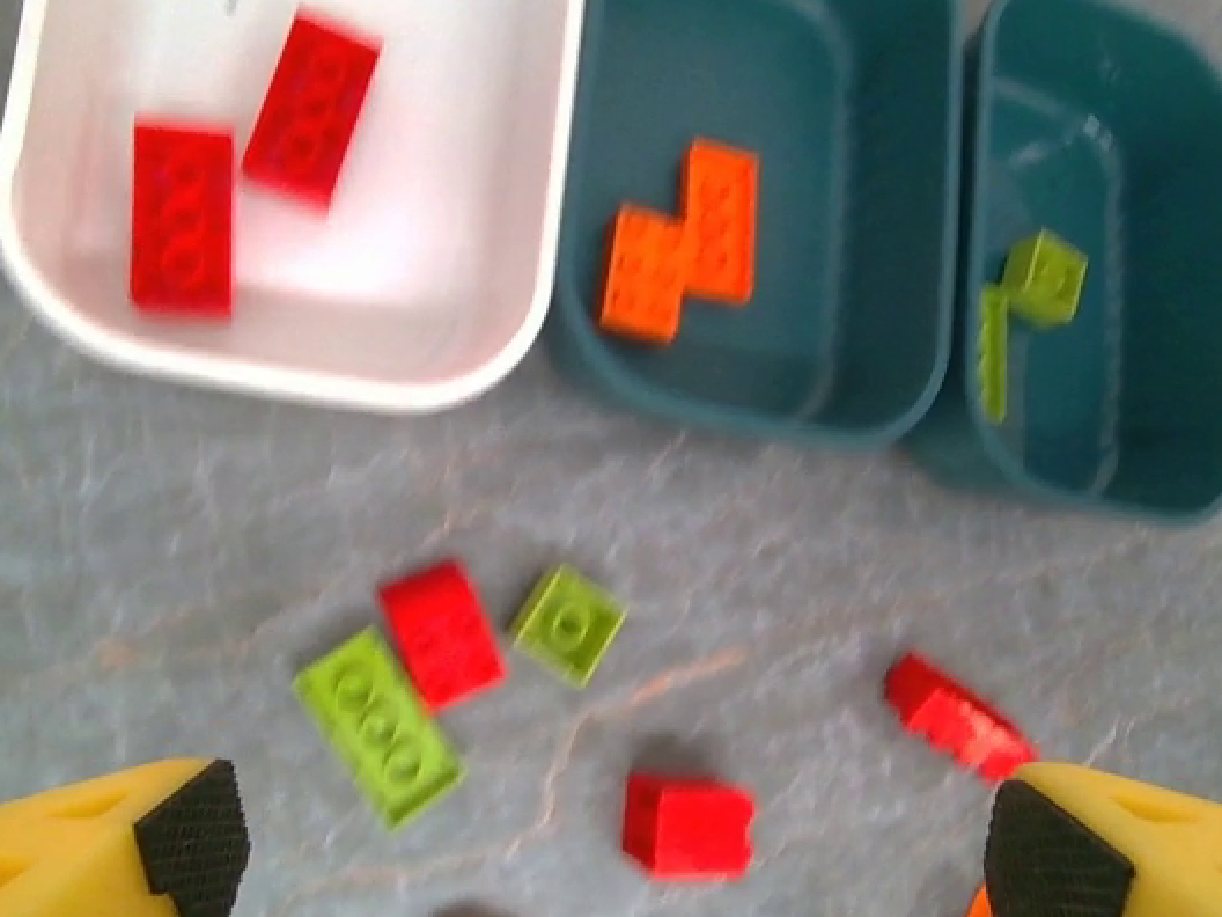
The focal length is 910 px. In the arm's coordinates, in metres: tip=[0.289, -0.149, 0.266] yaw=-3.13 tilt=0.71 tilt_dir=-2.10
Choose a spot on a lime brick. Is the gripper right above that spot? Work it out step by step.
Lime brick: pixel (366, 707)
Spot straight below the gripper: (340, 660)
Gap right in the image: about 0.010 m
Gap up in the image: about -0.017 m
Image right, in the arm's axes = (cos(yaw), sin(yaw)) = (cos(-3.13), sin(-3.13)) = (-1.000, -0.012)
Image up, in the arm's axes = (-sin(yaw), cos(yaw)) = (0.012, -1.000)
Move = gap right * image right + gap up * image up = 0.010 * (-1.000, -0.012) + (-0.017) * (0.012, -1.000) = (-0.010, 0.017) m
Goal = tip + move = (0.289, -0.149) + (-0.010, 0.017) = (0.279, -0.132) m
Distance to move = sqrt((-0.010)^2 + 0.017^2) = 0.01972 m
Lined up (within 0.02 m)? 0.01972 < 0.02, so yes
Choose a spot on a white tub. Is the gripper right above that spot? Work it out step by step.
White tub: pixel (401, 302)
Spot straight below the gripper: (340, 660)
Gap right in the image: about 0.019 m
Gap up in the image: about 0.133 m
Image right, in the arm's axes = (cos(yaw), sin(yaw)) = (cos(-3.13), sin(-3.13)) = (-1.000, -0.012)
Image up, in the arm's axes = (-sin(yaw), cos(yaw)) = (0.012, -1.000)
Move = gap right * image right + gap up * image up = 0.019 * (-1.000, -0.012) + 0.133 * (0.012, -1.000) = (-0.017, -0.133) m
Goal = tip + move = (0.289, -0.149) + (-0.017, -0.133) = (0.272, -0.282) m
Distance to move = sqrt((-0.017)^2 + (-0.133)^2) = 0.134 m
Lined up (within 0.02 m)? 0.134 >= 0.02, so no
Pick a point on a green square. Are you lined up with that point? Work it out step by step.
Green square: pixel (565, 626)
Spot straight below the gripper: (340, 660)
Gap right in the image: about 0.080 m
Gap up in the image: about 0.010 m
Image right, in the arm's axes = (cos(yaw), sin(yaw)) = (cos(-3.13), sin(-3.13)) = (-1.000, -0.012)
Image up, in the arm's axes = (-sin(yaw), cos(yaw)) = (0.012, -1.000)
Move = gap right * image right + gap up * image up = 0.080 * (-1.000, -0.012) + 0.010 * (0.012, -1.000) = (-0.080, -0.011) m
Goal = tip + move = (0.289, -0.149) + (-0.080, -0.011) = (0.209, -0.160) m
Distance to move = sqrt((-0.080)^2 + (-0.011)^2) = 0.081 m
Lined up (within 0.02 m)? 0.081 >= 0.02, so no
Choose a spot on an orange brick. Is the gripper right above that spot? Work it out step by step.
Orange brick: pixel (720, 181)
Spot straight below the gripper: (340, 660)
Gap right in the image: about 0.150 m
Gap up in the image: about 0.197 m
Image right, in the arm's axes = (cos(yaw), sin(yaw)) = (cos(-3.13), sin(-3.13)) = (-1.000, -0.012)
Image up, in the arm's axes = (-sin(yaw), cos(yaw)) = (0.012, -1.000)
Move = gap right * image right + gap up * image up = 0.150 * (-1.000, -0.012) + 0.197 * (0.012, -1.000) = (-0.148, -0.199) m
Goal = tip + move = (0.289, -0.149) + (-0.148, -0.199) = (0.141, -0.348) m
Distance to move = sqrt((-0.148)^2 + (-0.199)^2) = 0.248 m
Lined up (within 0.02 m)? 0.248 >= 0.02, so no
